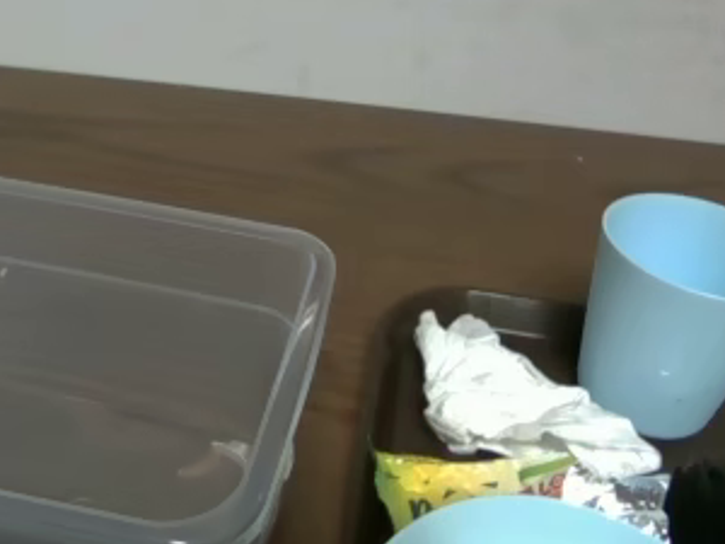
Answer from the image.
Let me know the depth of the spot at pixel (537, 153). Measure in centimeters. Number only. 57.5
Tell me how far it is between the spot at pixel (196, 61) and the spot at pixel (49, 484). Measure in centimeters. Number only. 39.2
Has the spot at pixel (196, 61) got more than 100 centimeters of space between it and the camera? No
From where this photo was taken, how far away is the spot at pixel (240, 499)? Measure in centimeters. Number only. 18.1
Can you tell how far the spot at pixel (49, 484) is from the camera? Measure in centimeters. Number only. 28.9
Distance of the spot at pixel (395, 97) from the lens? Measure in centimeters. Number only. 60.6
